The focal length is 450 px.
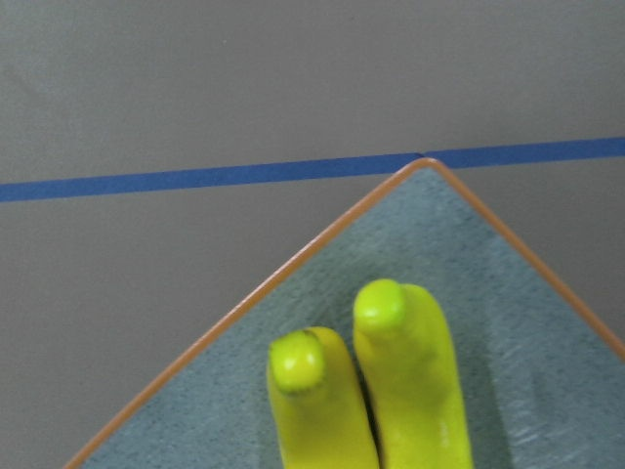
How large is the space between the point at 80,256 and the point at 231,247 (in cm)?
8.2

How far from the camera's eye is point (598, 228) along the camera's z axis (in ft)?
0.74

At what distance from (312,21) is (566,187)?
0.527ft

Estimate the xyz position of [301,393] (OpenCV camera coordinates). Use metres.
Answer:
(-0.003, 0.046, 0.134)

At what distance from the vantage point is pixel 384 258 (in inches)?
6.90

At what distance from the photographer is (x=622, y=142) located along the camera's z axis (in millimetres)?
231

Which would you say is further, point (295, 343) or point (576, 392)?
point (576, 392)

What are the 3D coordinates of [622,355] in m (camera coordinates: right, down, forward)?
(0.112, 0.043, 0.163)

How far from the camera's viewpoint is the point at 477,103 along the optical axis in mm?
238

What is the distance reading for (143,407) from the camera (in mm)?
170

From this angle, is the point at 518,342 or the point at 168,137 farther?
the point at 168,137

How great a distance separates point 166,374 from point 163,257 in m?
0.08

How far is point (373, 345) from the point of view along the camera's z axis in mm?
138

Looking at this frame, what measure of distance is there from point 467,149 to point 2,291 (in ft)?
0.84

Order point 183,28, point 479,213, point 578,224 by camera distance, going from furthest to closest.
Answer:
point 183,28 > point 578,224 > point 479,213

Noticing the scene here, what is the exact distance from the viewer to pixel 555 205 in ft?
0.75

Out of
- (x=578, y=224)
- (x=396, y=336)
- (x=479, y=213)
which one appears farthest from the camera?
(x=578, y=224)

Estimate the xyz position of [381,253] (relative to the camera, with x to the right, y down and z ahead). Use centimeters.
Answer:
(2.7, 0.7, 17.5)

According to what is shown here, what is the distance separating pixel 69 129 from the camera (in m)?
0.25

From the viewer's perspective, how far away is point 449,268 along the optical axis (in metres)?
0.17

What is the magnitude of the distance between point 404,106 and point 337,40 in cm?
5.2
